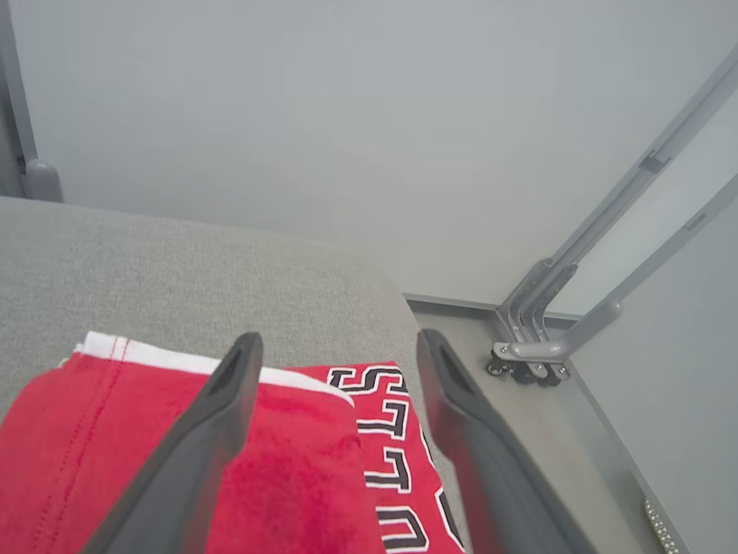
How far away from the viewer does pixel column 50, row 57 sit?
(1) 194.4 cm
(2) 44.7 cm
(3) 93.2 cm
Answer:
(2) 44.7 cm
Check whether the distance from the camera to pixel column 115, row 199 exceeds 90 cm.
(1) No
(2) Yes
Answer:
(1) No
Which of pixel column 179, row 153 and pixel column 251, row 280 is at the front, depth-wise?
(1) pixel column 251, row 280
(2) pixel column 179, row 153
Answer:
(1) pixel column 251, row 280
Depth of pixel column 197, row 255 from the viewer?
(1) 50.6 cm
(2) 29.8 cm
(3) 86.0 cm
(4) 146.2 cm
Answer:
(2) 29.8 cm
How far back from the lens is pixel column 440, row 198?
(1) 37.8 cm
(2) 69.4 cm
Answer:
(2) 69.4 cm
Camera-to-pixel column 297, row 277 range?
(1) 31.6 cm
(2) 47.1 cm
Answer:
(1) 31.6 cm
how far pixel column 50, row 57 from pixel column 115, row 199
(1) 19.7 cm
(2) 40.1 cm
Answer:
(1) 19.7 cm
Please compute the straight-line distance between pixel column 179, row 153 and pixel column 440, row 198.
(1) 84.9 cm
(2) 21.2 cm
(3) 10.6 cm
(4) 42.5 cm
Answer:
(4) 42.5 cm
